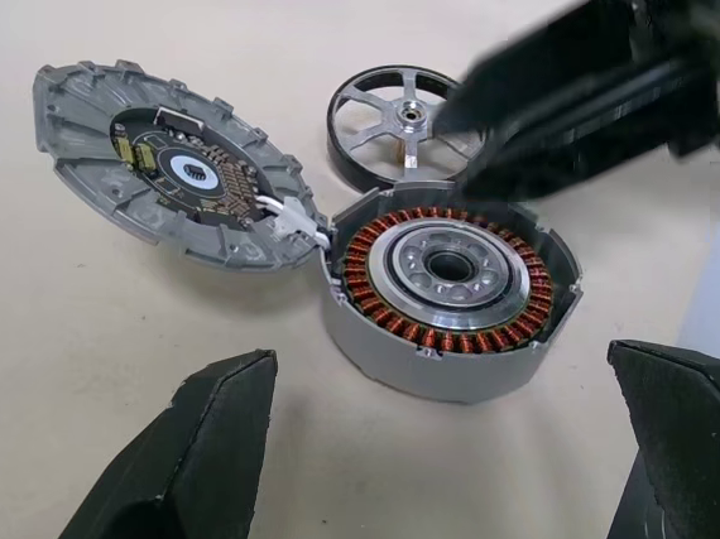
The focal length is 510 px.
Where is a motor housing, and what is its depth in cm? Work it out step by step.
Position in the image: (449, 272)
Opposite edges: (322, 252), (559, 332)
Size in the image = √((559 − 322)² + (332 − 252)²) = 250 px
Real size ≈ 7.3 cm
Depth = focal length × real size / size in the image = 510 × 7.3 / 250 = 14.9 cm
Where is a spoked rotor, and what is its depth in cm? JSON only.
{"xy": [407, 119], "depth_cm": 20.5}
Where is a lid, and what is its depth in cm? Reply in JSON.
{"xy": [172, 163], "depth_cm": 13.4}
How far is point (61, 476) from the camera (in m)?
0.12
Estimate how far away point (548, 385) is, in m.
0.16
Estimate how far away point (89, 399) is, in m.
0.13
